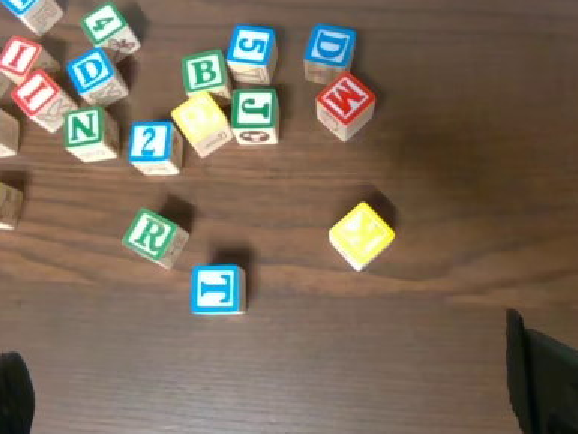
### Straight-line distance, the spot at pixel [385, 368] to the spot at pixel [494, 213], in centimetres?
~13 cm

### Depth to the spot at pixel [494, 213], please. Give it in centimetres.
~34 cm

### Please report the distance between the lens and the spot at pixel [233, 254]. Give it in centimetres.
~34 cm

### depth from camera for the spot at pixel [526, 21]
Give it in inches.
~14 in

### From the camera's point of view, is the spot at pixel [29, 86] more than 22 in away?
Nope

